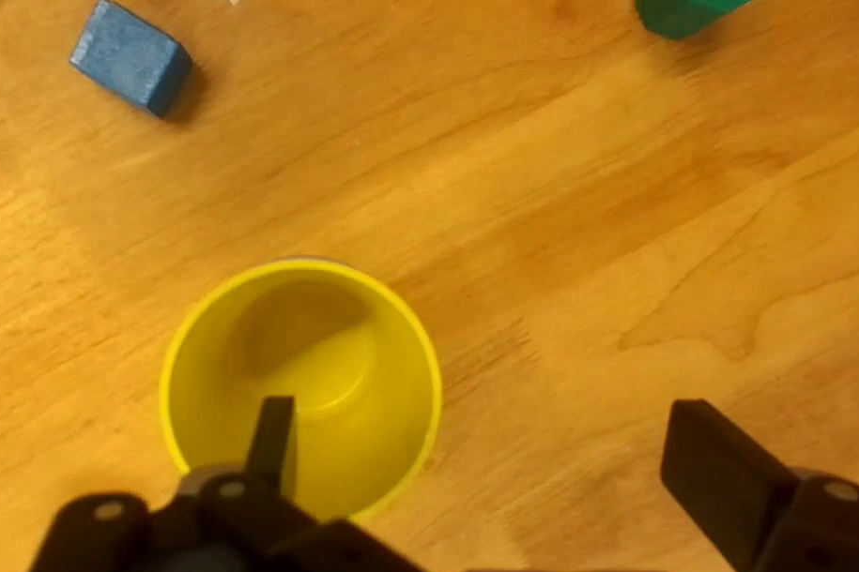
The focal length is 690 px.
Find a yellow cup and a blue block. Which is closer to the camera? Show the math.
Yellow cup: pixel (302, 331), depth ≈ 31.0 cm
Blue block: pixel (127, 54), depth ≈ 26.5 cm
Compare the depths: 26.5 < 31.0
Closer: blue block
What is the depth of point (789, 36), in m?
0.303
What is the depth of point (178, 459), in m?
0.209
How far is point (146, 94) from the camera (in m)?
0.267
